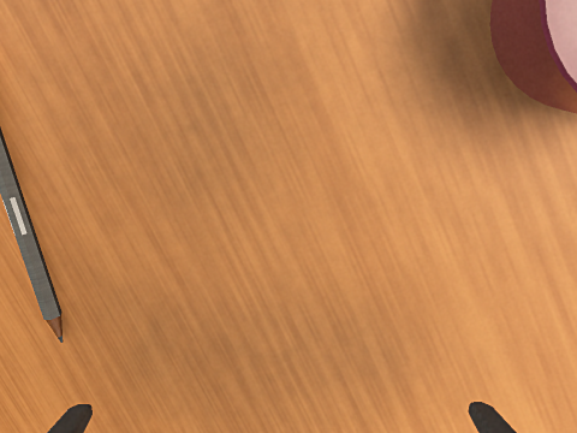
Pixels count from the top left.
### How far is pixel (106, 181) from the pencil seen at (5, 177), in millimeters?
Straight line: 41 mm.

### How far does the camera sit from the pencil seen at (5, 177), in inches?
Roughly 6.7 in from the viewpoint.

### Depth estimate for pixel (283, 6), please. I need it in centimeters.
I'd estimate 13.4 cm.

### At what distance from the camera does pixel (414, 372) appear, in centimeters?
It's 15.9 cm away.

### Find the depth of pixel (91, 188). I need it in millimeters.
I'd estimate 169 mm.

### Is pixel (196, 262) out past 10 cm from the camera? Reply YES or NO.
YES

